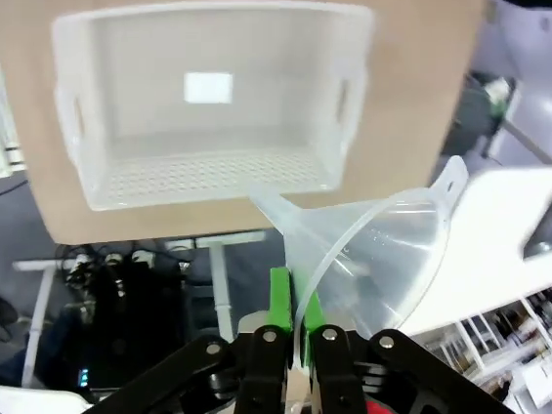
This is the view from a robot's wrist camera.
Can you tell if point (212, 321) is closer to the camera than point (49, 105)?
1) Yes
2) No
2)
What is the direct line distance between point (49, 105) and point (212, 321)?
1) 327 centimeters
2) 663 centimeters
3) 161 centimeters
4) 1345 centimeters
3)
What's the range from the camera to point (477, 311)?
1) 50 centimeters
2) 13 centimeters
3) 99 centimeters
4) 26 centimeters
3)
